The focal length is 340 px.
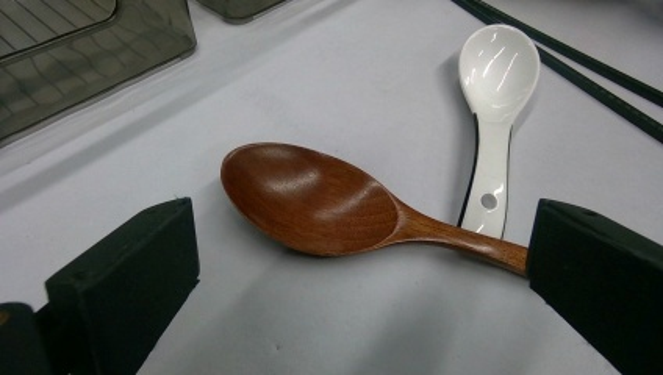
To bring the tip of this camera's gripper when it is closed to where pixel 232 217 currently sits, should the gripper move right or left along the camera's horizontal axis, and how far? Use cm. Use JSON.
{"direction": "left", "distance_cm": 4.8}

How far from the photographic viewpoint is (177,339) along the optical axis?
10.5cm

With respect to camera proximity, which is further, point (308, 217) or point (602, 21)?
point (602, 21)

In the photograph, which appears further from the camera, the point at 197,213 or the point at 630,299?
the point at 197,213

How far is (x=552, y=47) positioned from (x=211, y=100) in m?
0.218

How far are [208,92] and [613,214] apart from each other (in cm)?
19.6

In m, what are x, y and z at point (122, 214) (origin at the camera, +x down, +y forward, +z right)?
(0.010, 0.127, -0.079)

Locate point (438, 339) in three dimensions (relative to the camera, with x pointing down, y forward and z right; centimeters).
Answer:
(5.1, 11.2, 3.6)

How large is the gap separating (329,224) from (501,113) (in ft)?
0.341

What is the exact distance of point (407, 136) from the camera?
16.4 centimetres

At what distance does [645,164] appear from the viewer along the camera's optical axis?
16.9cm

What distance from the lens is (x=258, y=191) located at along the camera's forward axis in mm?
121

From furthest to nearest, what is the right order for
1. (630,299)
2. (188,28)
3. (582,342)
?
1. (188,28)
2. (582,342)
3. (630,299)

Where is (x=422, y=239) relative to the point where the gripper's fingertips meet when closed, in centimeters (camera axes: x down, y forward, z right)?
(1.1, 0.6, 2.3)

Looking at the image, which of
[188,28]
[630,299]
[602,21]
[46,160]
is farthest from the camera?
[602,21]

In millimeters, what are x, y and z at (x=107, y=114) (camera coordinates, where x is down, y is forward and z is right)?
(-33, 154, -103)

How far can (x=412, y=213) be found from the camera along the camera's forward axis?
12.5 cm

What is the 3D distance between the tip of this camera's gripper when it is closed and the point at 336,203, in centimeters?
1.6

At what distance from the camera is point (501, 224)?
12.8cm

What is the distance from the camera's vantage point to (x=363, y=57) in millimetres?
197

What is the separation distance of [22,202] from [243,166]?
0.085 meters

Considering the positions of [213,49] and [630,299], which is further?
[213,49]

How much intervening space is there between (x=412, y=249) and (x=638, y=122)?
0.161m

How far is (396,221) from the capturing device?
122mm

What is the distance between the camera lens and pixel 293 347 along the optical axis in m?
0.107

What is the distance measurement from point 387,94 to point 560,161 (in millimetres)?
92

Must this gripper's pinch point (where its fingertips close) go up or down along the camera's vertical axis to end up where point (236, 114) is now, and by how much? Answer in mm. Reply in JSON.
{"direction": "up", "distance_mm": 42}
